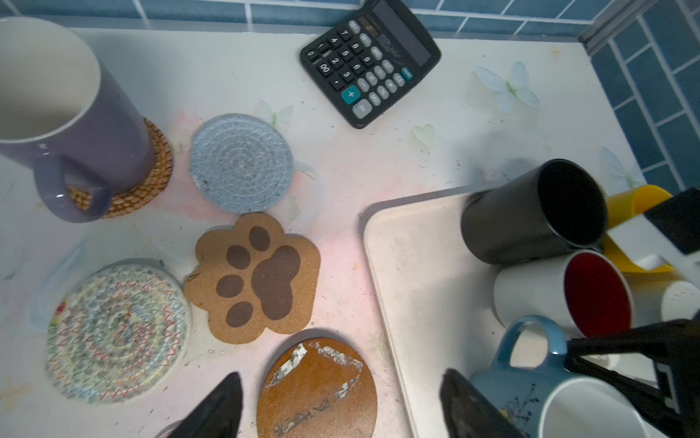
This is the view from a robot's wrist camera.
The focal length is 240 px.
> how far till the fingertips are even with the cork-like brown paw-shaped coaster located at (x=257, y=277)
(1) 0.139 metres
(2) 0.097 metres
(1)
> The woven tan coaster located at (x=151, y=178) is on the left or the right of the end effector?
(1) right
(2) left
(2)
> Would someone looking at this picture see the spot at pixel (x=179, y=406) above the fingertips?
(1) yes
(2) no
(2)
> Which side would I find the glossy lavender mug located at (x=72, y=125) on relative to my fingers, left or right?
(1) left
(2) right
(1)
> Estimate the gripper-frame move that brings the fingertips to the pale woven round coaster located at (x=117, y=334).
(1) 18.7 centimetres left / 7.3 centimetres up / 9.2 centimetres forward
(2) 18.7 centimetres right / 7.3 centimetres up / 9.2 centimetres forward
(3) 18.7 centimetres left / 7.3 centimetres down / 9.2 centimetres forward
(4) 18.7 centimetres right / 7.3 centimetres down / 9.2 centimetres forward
(3)
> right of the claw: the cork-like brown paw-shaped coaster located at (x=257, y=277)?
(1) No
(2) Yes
(1)
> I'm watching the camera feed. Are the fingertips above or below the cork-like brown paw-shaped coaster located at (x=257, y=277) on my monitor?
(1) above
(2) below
(2)
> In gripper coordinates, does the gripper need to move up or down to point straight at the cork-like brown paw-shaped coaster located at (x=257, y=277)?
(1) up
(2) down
(2)
